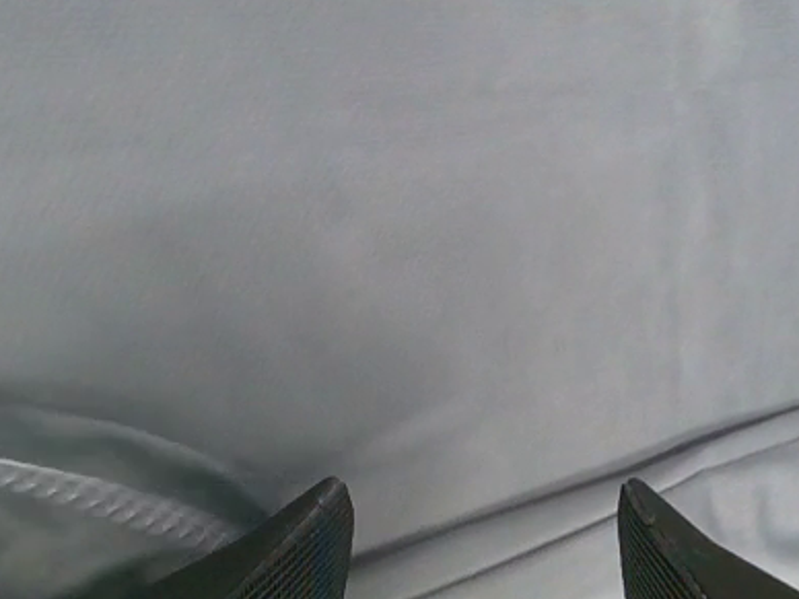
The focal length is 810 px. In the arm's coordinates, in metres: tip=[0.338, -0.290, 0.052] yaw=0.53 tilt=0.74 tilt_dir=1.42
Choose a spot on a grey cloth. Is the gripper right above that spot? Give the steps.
Grey cloth: pixel (478, 204)
Where the gripper would land: (409, 439)
Offset right in the image ≈ 0.017 m
Offset up in the image ≈ 0.049 m
Image right, in the arm's axes = (cos(yaw), sin(yaw)) = (cos(0.53), sin(0.53)) = (0.863, 0.506)
Image up, in the arm's axes = (-sin(yaw), cos(yaw)) = (-0.506, 0.863)
Move = offset right · image right + offset up · image up = 0.017 · (0.863, 0.506) + 0.049 · (-0.506, 0.863) = (-0.010, 0.051) m
Goal = tip + move = (0.338, -0.290) + (-0.010, 0.051) = (0.328, -0.239) m
Length of the move = √((-0.010)² + 0.051²) = 0.052 m
Lined up (within 0.02 m)? 0.052 ≥ 0.02, so no
